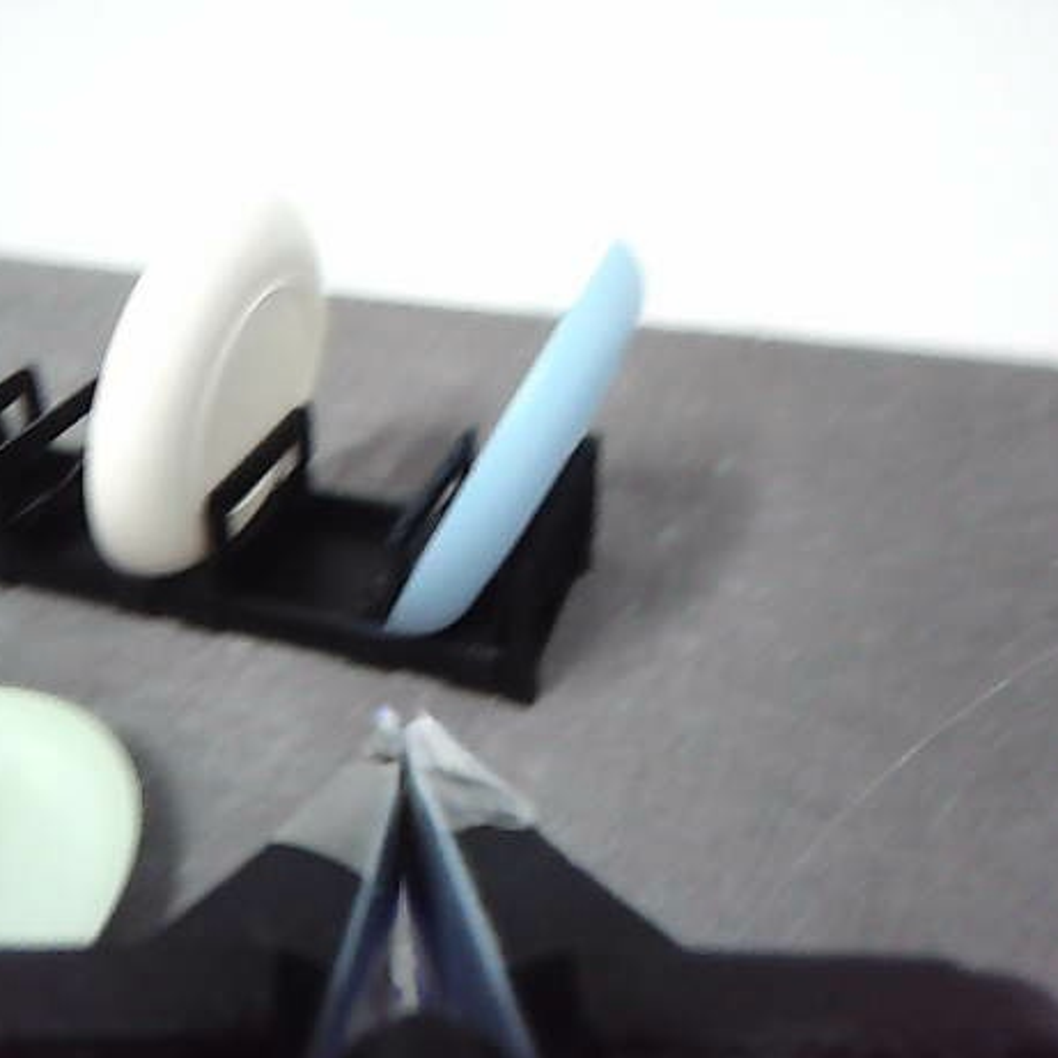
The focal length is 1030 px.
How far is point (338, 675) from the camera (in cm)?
49.1
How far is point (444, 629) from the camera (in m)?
0.478
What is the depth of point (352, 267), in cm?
86.7
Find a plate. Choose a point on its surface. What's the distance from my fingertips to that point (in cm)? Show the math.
Where the fingertips would meet: at (405, 747), depth ≈ 13.4 cm
Plate: at (212, 356), depth ≈ 43.7 cm
Forward = object depth - fingertip depth = 43.7 - 13.4 = 30.3 cm
Right of the fingertips ≈ -8.2 cm
Down from the fingertips ≈ -10.7 cm
Total distance = sqrt(forward^2 + right^2 + down^2) = sqrt(30.3^2 + (-8.2)^2 + (-10.7)^2) = 33.2 cm
